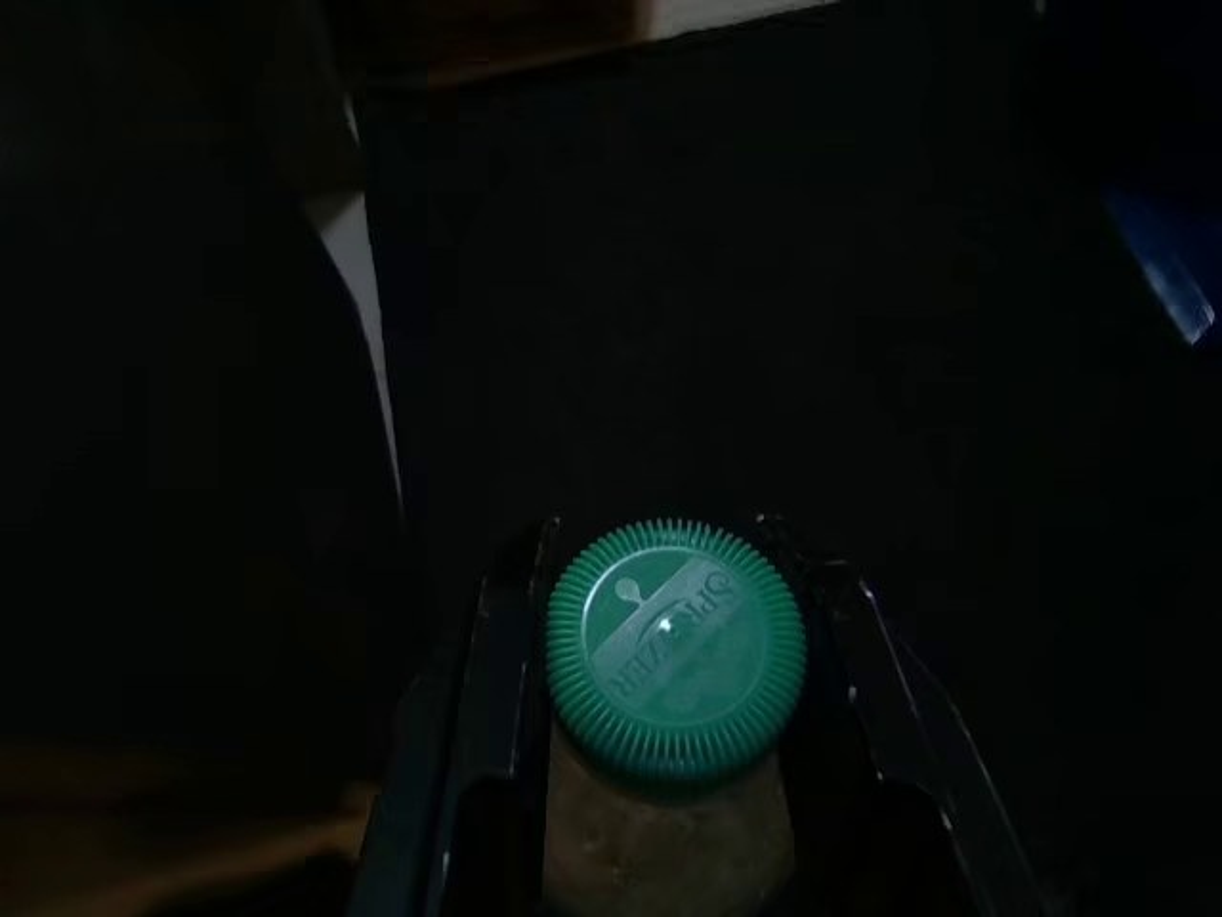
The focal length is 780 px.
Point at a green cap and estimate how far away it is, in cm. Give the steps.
Position in the image: (676, 640)
Edges: (675, 522), (675, 782)
Apparent size = 782 - 522 = 260 px
Actual size: about 2.7 cm
Depth = focal length * actual size / apparent size = 780 * 2.7 / 260 = 8.1 cm
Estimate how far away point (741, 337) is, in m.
0.834
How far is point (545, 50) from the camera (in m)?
0.947
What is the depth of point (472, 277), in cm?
85.7
